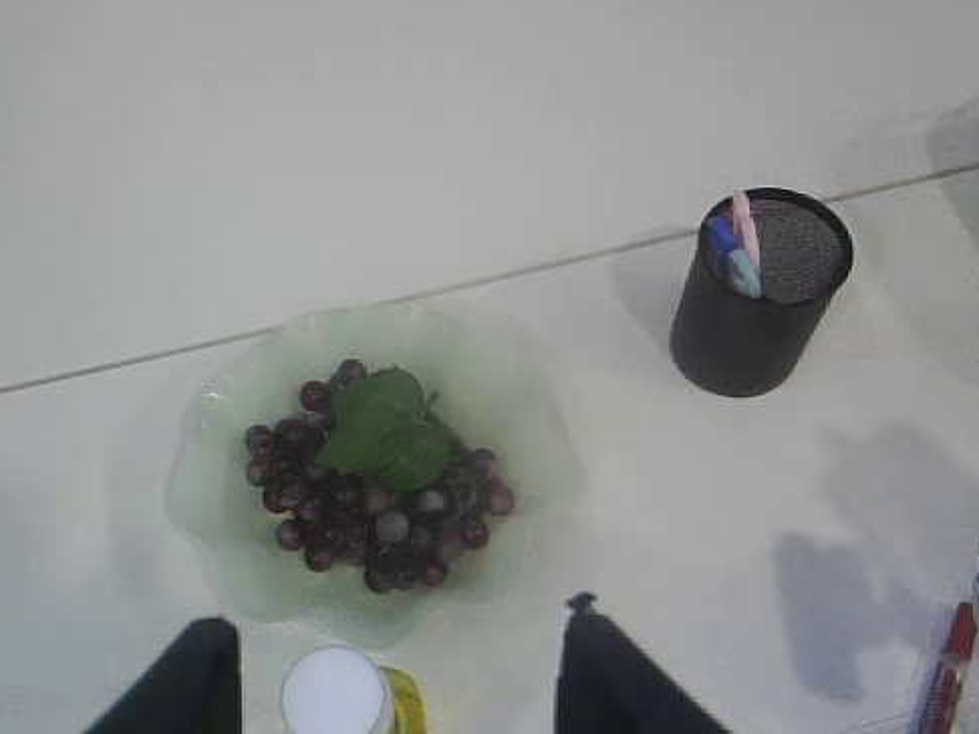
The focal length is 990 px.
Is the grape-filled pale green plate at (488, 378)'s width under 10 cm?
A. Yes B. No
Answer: B
